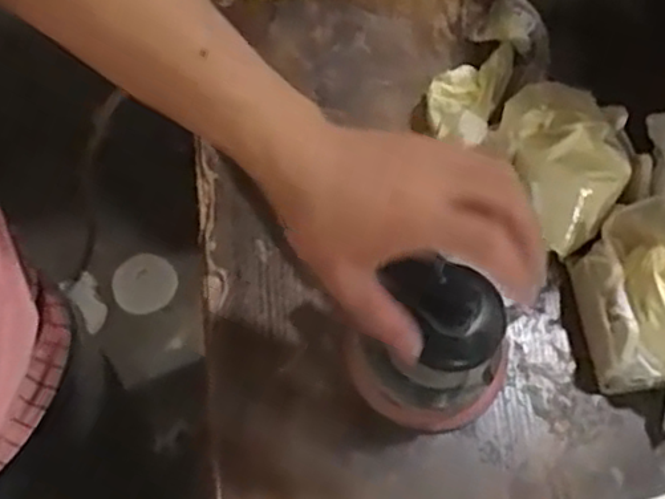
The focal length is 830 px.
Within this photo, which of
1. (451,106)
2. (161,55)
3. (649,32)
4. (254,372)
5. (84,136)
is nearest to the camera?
(161,55)

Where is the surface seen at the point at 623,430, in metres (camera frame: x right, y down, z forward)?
(0.209, 0.130, 0.599)

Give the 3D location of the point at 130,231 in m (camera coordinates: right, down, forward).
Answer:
(-0.394, -0.035, 1.630)

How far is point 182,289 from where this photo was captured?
1.582 meters

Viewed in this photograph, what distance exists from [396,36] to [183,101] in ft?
1.040

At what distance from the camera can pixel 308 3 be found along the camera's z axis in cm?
71.1

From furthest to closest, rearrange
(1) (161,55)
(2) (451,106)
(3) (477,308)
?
(2) (451,106)
(3) (477,308)
(1) (161,55)

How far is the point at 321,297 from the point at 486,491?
0.178m

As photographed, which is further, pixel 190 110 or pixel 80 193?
pixel 80 193

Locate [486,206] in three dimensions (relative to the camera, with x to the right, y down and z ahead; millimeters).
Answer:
(79, -22, 426)

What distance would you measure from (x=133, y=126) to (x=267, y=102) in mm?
1219

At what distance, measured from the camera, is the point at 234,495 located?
1.793ft

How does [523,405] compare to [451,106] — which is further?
[451,106]

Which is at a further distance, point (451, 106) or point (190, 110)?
point (451, 106)

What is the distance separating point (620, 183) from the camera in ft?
2.005

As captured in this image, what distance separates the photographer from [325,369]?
59.5cm

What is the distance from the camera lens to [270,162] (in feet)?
1.473

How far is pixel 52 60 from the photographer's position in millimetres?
1551

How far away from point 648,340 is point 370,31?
0.342 meters

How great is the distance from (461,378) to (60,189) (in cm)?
122.7

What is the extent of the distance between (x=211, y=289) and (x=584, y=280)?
0.275 metres

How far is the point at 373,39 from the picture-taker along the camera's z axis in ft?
2.352

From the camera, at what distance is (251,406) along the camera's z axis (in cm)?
57.8
